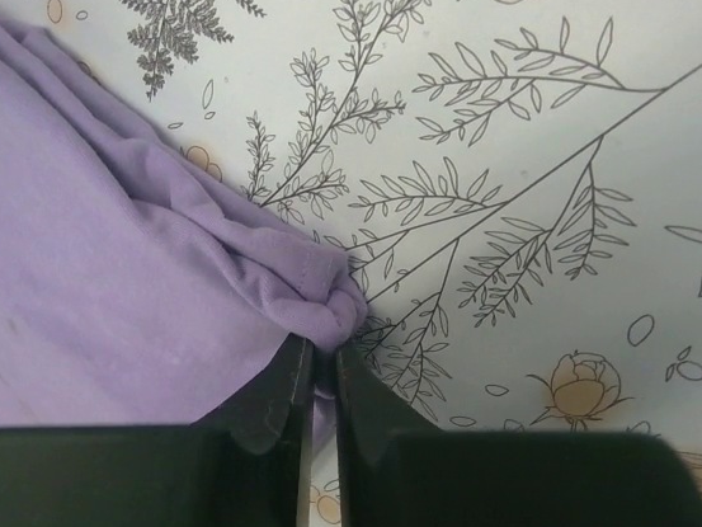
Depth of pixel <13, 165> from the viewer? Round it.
0.17 m
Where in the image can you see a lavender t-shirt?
<95, 264>
